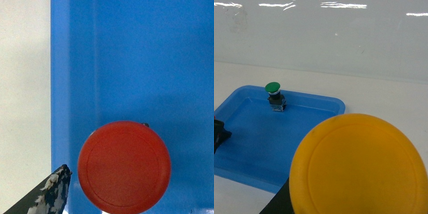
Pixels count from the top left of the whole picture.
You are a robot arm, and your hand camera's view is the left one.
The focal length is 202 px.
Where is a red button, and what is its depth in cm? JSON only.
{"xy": [124, 168], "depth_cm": 8.2}
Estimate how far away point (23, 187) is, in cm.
16.0
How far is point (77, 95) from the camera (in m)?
0.146
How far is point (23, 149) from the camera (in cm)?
16.2
